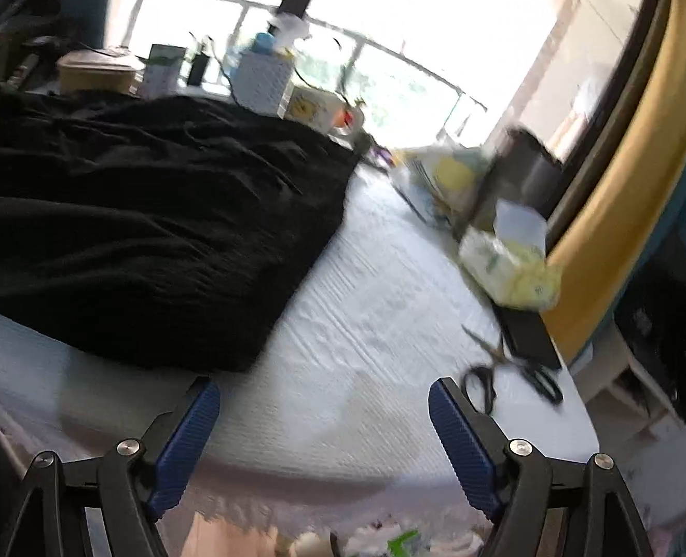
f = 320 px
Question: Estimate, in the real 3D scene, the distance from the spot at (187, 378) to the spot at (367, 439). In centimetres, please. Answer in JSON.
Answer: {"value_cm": 8.7}

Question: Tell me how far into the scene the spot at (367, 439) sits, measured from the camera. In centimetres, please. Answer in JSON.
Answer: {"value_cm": 13.5}

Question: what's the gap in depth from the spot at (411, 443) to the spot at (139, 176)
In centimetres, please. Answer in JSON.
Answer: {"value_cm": 4.6}

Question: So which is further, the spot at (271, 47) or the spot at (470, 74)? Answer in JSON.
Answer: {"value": "spot at (470, 74)"}

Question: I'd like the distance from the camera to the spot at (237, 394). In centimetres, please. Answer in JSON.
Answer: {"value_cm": 12.8}

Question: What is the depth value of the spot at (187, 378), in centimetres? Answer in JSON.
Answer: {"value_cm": 12.4}

